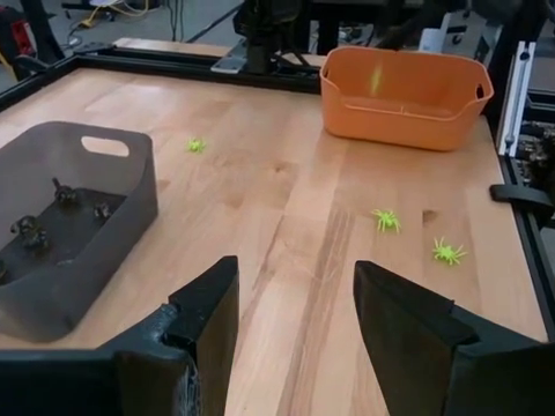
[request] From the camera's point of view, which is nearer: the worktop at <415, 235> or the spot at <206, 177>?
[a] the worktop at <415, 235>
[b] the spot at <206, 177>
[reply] a
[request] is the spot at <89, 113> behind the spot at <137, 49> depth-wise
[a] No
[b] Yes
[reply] a
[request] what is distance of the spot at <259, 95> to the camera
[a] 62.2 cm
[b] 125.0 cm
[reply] a
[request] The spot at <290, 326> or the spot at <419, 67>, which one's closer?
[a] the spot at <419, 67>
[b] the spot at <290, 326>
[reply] b
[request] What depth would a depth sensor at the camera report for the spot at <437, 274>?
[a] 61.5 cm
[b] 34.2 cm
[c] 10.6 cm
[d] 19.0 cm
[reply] b
